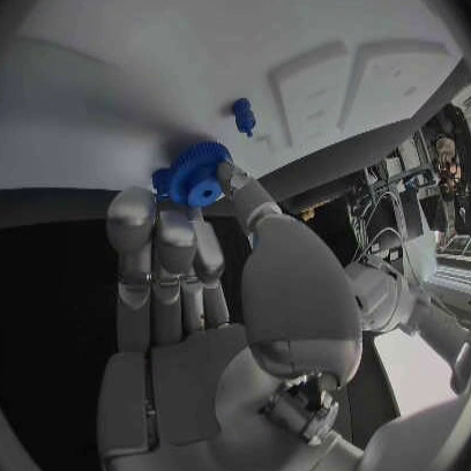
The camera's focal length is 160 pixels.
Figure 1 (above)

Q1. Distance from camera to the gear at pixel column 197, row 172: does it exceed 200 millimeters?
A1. no

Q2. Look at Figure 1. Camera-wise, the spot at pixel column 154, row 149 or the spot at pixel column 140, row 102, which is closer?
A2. the spot at pixel column 140, row 102

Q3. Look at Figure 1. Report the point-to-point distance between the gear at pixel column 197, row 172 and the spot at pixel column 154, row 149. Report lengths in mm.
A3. 39 millimeters

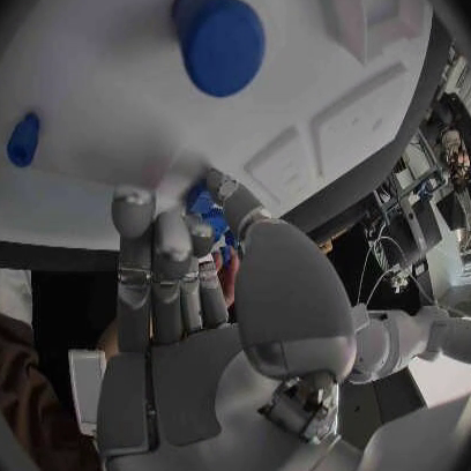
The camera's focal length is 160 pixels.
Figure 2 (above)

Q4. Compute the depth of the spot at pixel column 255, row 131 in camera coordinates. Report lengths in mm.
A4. 102 millimeters

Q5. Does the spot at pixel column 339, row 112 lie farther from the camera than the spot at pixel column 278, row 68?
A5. yes

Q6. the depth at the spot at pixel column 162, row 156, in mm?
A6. 88 millimeters

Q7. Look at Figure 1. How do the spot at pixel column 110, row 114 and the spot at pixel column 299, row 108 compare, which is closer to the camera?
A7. the spot at pixel column 110, row 114

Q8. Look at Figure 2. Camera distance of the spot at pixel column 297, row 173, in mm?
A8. 162 millimeters

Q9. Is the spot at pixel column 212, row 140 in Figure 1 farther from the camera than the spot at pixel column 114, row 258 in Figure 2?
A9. no

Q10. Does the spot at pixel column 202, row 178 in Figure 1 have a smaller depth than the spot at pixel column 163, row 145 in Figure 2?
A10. no

